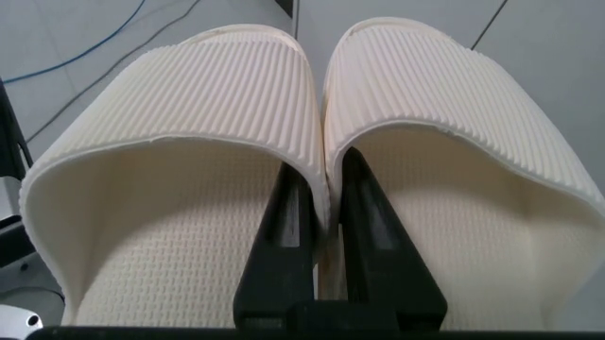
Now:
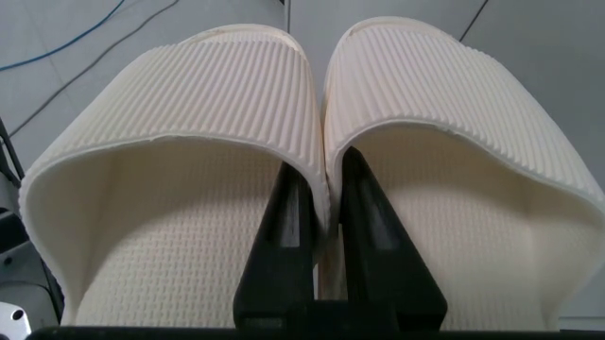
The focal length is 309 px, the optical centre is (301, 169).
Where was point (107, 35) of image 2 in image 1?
[119, 46]
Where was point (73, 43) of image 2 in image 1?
[86, 54]
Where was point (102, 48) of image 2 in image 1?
[114, 59]
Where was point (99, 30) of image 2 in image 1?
[112, 41]
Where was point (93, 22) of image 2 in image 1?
[106, 33]
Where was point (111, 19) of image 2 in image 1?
[123, 30]
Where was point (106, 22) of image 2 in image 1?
[118, 33]
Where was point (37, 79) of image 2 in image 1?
[51, 89]
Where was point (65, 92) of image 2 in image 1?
[78, 101]
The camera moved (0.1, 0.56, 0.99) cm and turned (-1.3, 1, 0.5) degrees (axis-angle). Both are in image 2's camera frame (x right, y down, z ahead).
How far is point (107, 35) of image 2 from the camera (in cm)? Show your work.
In image 1: (119, 46)
Lens distortion: small
With the camera's turn undone = (119, 46) rotated by (1.3, -1, -0.5) degrees = (109, 38)
Parallax in y = 38 - 35 = 3 px, too small to triangulate
Depth ≈ 93.4 cm
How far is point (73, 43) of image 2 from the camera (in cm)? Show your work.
In image 1: (86, 54)
Lens distortion: small
With the camera's turn undone = (86, 54) rotated by (1.3, -1, -0.5) degrees = (75, 46)
Parallax in y = 46 - 43 = 3 px, too small to triangulate
Depth ≈ 92.4 cm
